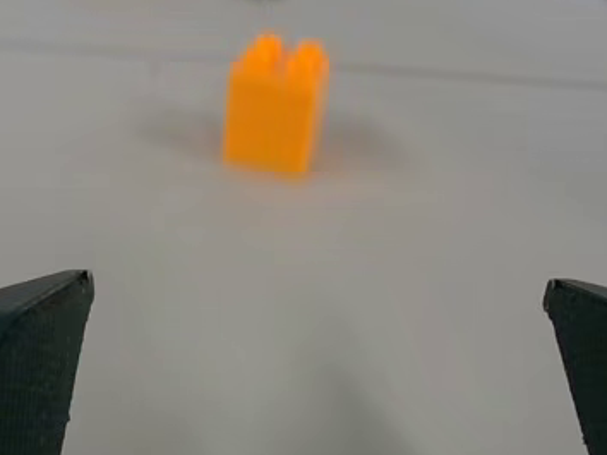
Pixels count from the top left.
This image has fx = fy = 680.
distance from the surface at column 150, row 131 to the orange-yellow cube at column 276, row 103 is roughly 5.1 centimeters
Comparing the orange-yellow cube at column 276, row 103 and the surface at column 585, row 433, the smaller distance from the camera belongs to the surface at column 585, row 433.
In terms of distance to the camera, between the surface at column 150, row 131 and the surface at column 348, row 357 the larger belongs to the surface at column 150, row 131.
Straight-line distance, the surface at column 585, row 433 to the surface at column 312, row 175: 15.4 centimeters.
Seen from the camera, the surface at column 312, row 175 lies at a depth of 23.5 centimeters.
The estimated depth of the surface at column 242, row 141 from the camera is 23.8 centimeters.
